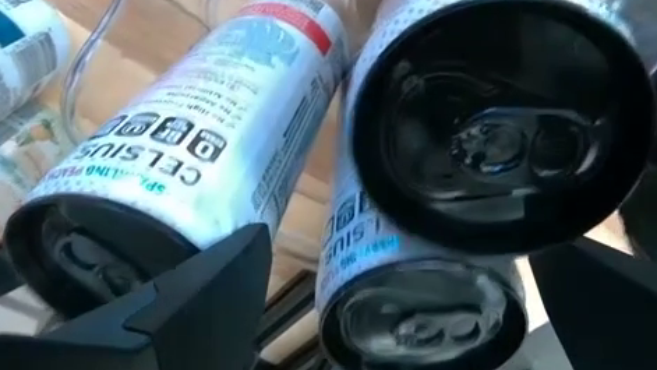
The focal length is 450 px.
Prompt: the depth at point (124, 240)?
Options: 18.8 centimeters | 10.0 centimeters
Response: 10.0 centimeters

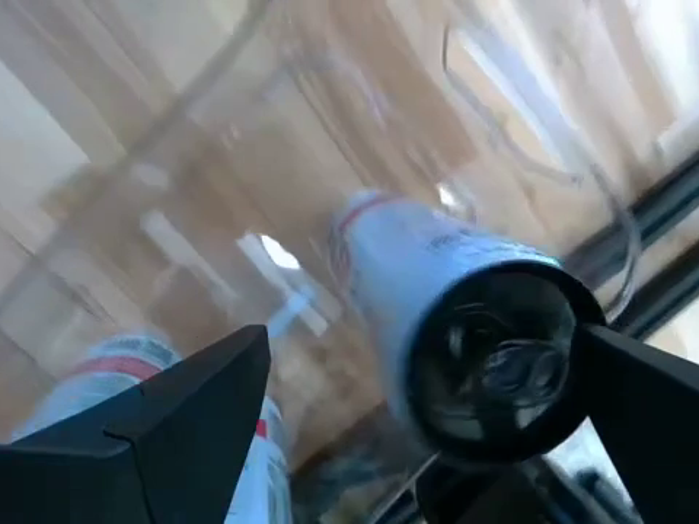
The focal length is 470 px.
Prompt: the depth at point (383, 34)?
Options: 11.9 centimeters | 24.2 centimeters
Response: 24.2 centimeters

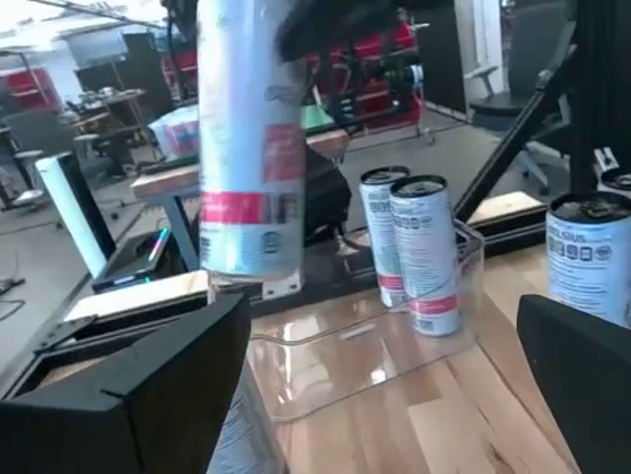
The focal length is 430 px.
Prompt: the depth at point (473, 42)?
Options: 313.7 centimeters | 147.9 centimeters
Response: 313.7 centimeters

